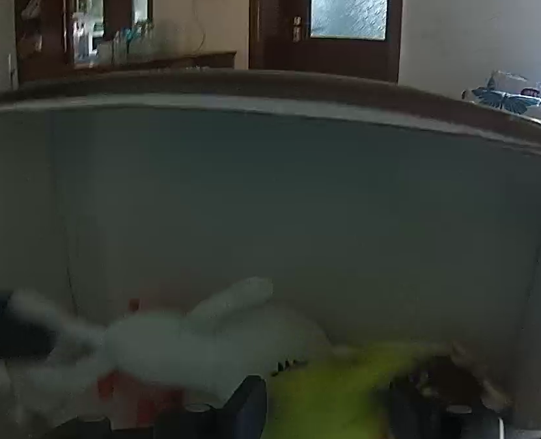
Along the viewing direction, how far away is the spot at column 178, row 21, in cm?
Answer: Close to 274.1 centimetres.
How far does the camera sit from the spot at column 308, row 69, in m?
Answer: Around 2.521 metres.
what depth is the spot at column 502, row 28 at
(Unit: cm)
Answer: Roughly 167.1 centimetres.
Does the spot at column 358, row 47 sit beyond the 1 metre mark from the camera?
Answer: yes
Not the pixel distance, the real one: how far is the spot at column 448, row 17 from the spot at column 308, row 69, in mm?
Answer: It's about 897 millimetres.
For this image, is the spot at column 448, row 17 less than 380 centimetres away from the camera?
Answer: yes
